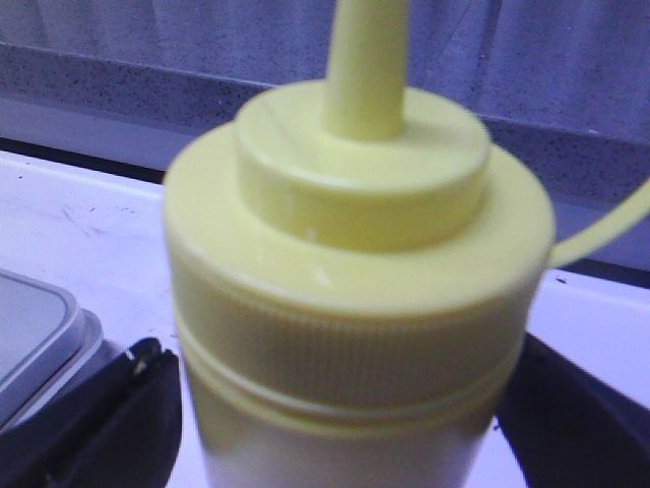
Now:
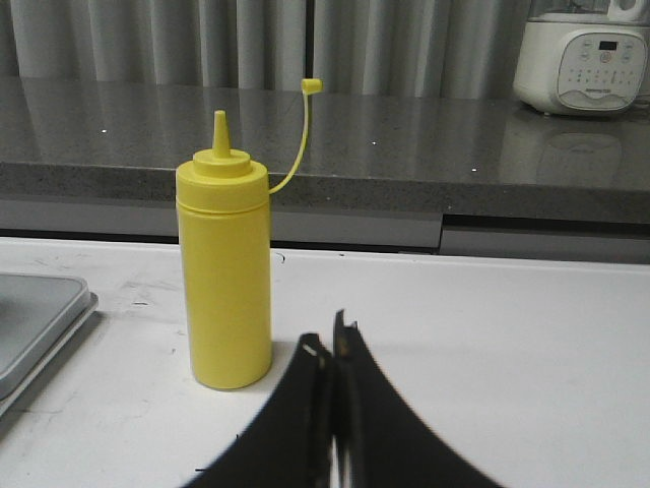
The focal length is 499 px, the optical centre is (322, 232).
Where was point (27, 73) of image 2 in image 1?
out of view
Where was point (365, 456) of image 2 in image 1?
on the gripper
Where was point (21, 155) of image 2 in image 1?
[58, 37]
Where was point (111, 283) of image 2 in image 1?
[148, 279]
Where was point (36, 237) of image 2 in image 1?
[82, 165]
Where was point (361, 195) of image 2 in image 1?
[641, 180]
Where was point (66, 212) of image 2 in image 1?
[118, 136]
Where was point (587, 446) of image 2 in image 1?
out of view
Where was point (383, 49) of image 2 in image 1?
out of view
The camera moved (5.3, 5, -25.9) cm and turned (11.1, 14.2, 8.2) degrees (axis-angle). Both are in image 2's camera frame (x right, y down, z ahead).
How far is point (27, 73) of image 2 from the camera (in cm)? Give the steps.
Same point in image 1: out of view, so can't triangulate
Depth ≈ 114.1 cm
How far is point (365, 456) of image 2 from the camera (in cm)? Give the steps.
Same point in image 1: it moves with the camera, so can't triangulate
Depth ≈ 6.7 cm
